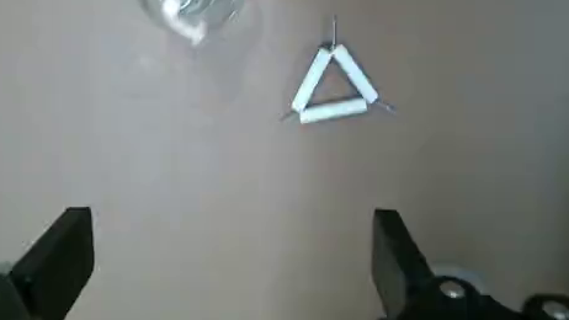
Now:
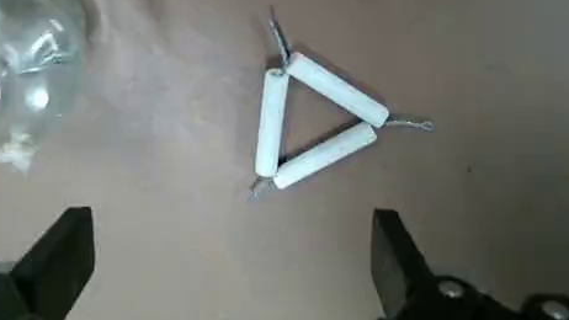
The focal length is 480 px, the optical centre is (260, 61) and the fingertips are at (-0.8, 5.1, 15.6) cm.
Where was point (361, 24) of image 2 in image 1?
[379, 41]
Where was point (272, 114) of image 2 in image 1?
[314, 73]
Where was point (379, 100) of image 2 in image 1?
[374, 88]
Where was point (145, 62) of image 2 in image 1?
[259, 22]
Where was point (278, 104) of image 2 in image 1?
[319, 70]
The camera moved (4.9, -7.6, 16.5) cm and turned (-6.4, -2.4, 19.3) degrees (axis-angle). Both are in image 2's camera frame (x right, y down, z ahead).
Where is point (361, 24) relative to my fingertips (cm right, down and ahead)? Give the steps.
In image 1: (379, 41)
Lens distortion: small
Without the rotation = (379, 41) rotated by (6.4, 2.4, -19.3) degrees = (379, -56)
Disparity in y = -56 - 24 = -80 px
Pixels from centre = -56 - 61 = -117 px
Depth = (focal length · move down - pixels from centre · move ahead) / disparity = (480 · (-7.6) - (-117) · 16.5) / (-80) = (-3648 - (-1930.5)) / (-80) = -1717.5 / (-80) = 21.5 cm
Right of the camera = (x - centre x) · depth / focal length = (361 - 260) · 21.5 / 480 = 4.5 cm
Down from the camera = (y - centre y) · depth / focal length = (24 - 61) · 21.5 / 480 = -1.7 cm
From the fingertips = (right, down, depth) - fingertips = (4.5, -1.7, 21.5) - (-0.8, 5.1, 15.6) = (5.3, -6.8, 5.9) cm
Is that point where the fingertips would close? no
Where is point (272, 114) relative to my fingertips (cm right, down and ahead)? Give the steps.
In image 1: (314, 73)
Lens distortion: small
Without the rotation = (314, 73) rotated by (6.4, 2.4, -19.3) degrees = (326, -2)
Disparity in y = -2 - 114 = -116 px
Pixels from centre = -2 - 61 = -63 px
Depth = (focal length · move down - pixels from centre · move ahead) / disparity = (480 · (-7.6) - (-63) · 16.5) / (-116) = (-3648 - (-1039.5)) / (-116) = -2608.5 / (-116) = 22.5 cm
Right of the camera = (x - centre x) · depth / focal length = (272 - 260) · 22.5 / 480 = 0.6 cm
Down from the camera = (y - centre y) · depth / focal length = (114 - 61) · 22.5 / 480 = 2.5 cm
From the fingertips = (right, down, depth) - fingertips = (0.6, 2.5, 22.5) - (-0.8, 5.1, 15.6) = (1.4, -2.6, 6.9) cm
Is that point where the fingertips would close? no
